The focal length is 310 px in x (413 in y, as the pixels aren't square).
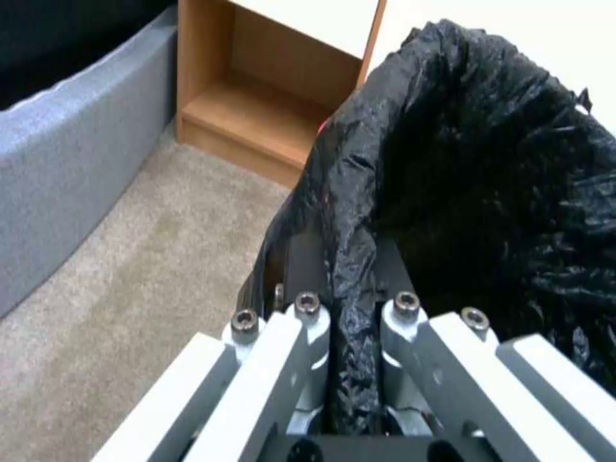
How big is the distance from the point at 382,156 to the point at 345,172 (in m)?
0.020

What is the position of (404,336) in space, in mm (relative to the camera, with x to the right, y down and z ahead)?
(27, 22, 86)

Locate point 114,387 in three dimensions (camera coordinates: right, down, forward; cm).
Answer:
(-25.2, 15.5, 40.8)

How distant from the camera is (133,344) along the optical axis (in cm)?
44.9

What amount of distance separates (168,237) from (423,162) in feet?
1.673

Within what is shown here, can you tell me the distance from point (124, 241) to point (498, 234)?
0.562m

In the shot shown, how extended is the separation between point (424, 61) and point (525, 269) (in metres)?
0.146

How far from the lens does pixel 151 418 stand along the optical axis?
62 mm

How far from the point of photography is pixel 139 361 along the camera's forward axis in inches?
17.20

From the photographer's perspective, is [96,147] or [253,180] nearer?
[96,147]

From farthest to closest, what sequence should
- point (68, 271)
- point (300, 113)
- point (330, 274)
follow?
point (300, 113) > point (68, 271) > point (330, 274)

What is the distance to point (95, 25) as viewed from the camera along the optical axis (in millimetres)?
505

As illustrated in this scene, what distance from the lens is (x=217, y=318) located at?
0.510 m

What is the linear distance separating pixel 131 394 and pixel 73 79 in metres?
0.359

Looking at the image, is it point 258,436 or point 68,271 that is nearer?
point 258,436

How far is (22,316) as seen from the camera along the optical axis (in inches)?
16.89

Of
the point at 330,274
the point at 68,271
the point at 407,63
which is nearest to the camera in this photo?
the point at 330,274

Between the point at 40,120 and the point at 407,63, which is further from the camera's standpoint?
the point at 40,120

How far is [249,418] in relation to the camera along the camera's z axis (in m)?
0.061

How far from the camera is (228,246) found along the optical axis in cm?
61.0

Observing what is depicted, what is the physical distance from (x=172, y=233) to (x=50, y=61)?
0.261m

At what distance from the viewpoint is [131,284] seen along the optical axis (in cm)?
50.4

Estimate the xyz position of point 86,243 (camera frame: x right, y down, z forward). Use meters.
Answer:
(-0.372, 0.018, 0.527)
